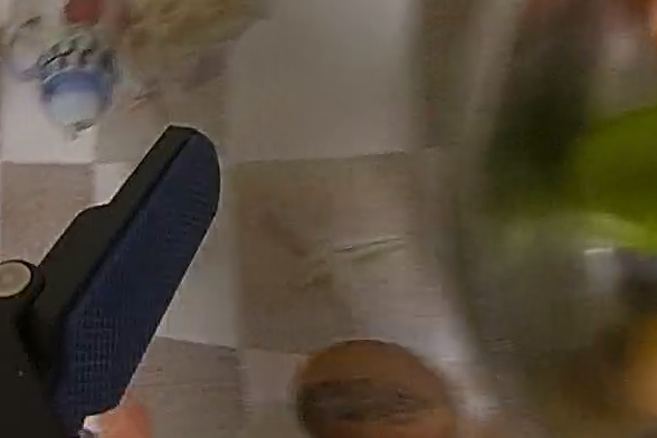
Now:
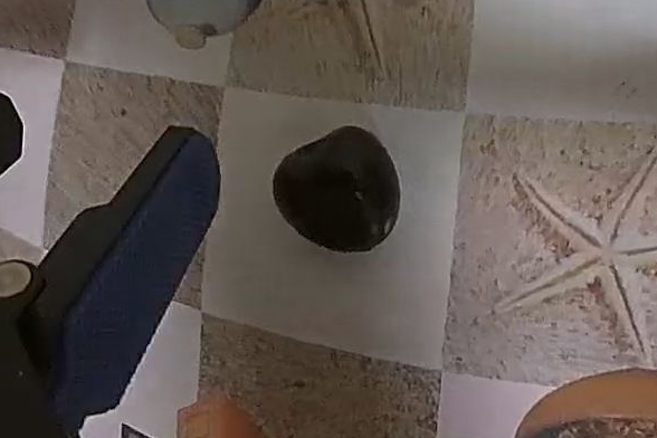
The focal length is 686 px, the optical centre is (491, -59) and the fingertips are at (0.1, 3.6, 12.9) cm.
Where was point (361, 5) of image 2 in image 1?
[165, 94]
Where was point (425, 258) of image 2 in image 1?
[218, 268]
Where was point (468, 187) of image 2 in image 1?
[238, 214]
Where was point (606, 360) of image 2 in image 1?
[338, 333]
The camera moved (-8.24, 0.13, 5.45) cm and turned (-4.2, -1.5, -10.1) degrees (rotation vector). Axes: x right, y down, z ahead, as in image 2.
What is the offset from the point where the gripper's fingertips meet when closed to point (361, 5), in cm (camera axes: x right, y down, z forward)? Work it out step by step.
Match in image 1: (165, 94)
Lens distortion: too large to triangulate
Depth by eye ≈ 16.7 cm
Right of the camera = (x - centre x) · depth / focal length = (361 - 491) · 16.7 / 686 = -3.2 cm
Down from the camera = (y - centre y) · depth / focal length = (5 - (-59)) · 16.7 / 686 = 1.6 cm
Offset = (right, down, depth) - fingertips = (-3.2, 1.6, 16.7) - (0.1, 3.6, 12.9) = (-3.3, -2.0, 3.8) cm
Would closing now pinch that exact spot? no
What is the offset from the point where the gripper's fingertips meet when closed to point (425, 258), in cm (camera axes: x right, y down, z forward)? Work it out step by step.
Match in image 1: (218, 268)
Lens distortion: too large to triangulate
Depth by eye ≈ 14.3 cm
Right of the camera ≈ -1.5 cm
Down from the camera ≈ 7.2 cm
Offset = (right, down, depth) - fingertips = (-1.5, 7.2, 14.3) - (0.1, 3.6, 12.9) = (-1.6, 3.6, 1.4) cm
Would closing now pinch that exact spot? no
